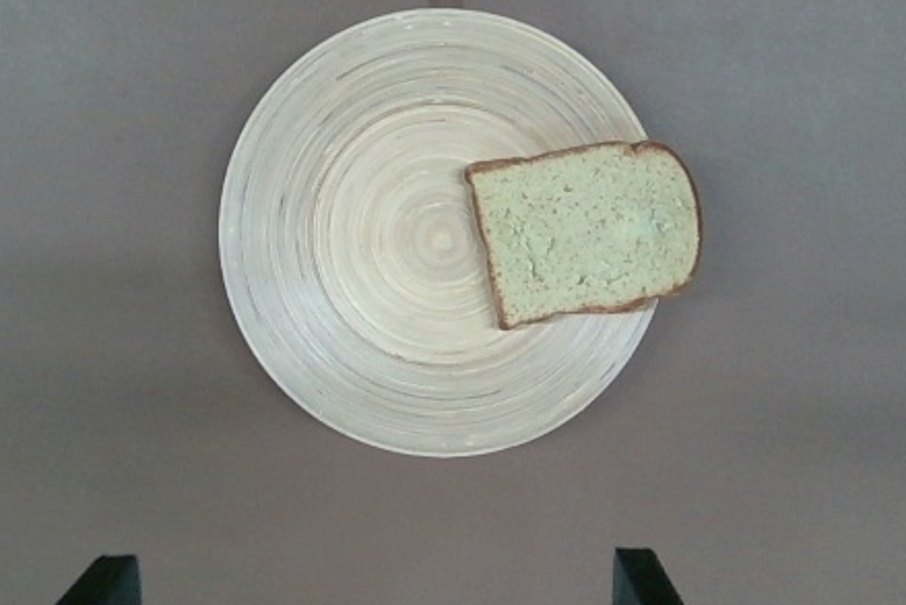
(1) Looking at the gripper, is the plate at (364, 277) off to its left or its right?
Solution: left
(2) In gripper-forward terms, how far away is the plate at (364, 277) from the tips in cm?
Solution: 40.7
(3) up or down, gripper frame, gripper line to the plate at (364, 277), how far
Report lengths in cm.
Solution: up by 1.8
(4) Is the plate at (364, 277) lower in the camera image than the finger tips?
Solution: no
